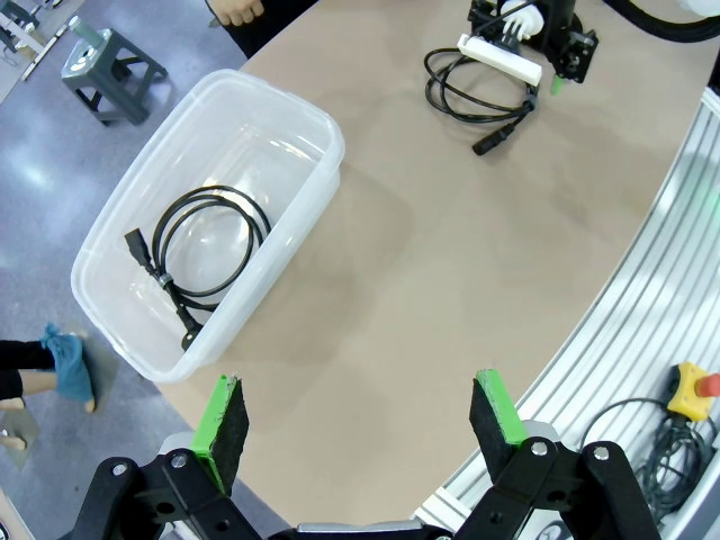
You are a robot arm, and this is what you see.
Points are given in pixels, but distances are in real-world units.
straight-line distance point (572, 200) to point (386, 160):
9.6 inches.
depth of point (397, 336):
18.2 inches.
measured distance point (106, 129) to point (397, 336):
78.7 inches.
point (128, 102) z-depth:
59.5 inches.
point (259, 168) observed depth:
20.4 inches.
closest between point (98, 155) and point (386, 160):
Point (386, 160).
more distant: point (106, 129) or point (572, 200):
Point (106, 129).
